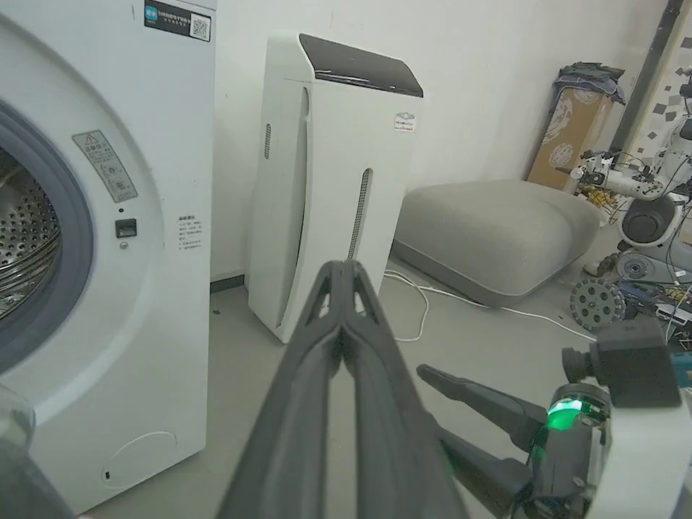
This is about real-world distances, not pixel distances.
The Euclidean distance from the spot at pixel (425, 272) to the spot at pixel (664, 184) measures 86.8cm.
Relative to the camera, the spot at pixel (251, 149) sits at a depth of 100.3cm.
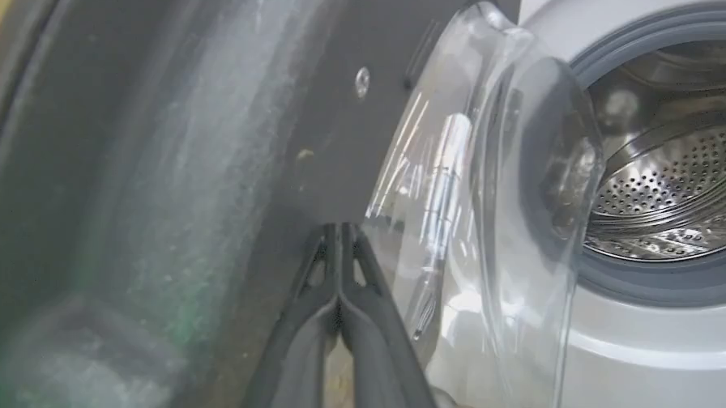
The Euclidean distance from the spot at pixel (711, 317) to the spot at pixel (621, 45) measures 34.3cm.
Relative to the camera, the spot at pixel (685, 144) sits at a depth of 71.4cm.
